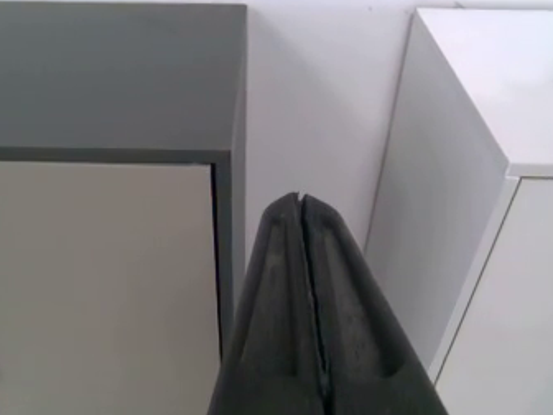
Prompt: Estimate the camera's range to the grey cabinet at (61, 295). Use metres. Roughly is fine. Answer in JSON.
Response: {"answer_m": 0.38}

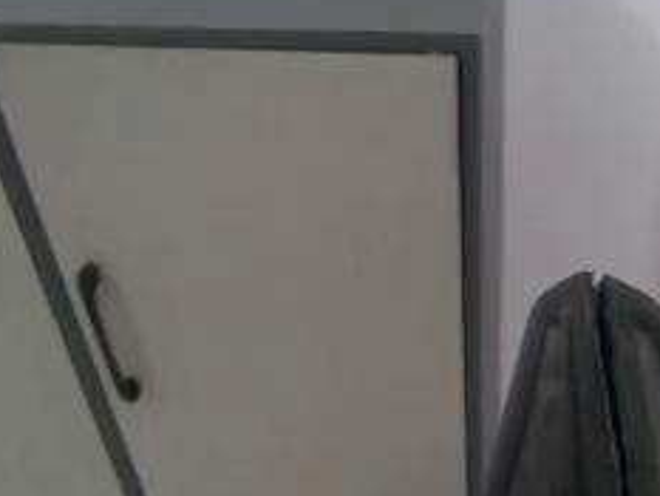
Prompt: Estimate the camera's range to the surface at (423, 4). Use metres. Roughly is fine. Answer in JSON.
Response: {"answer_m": 0.46}

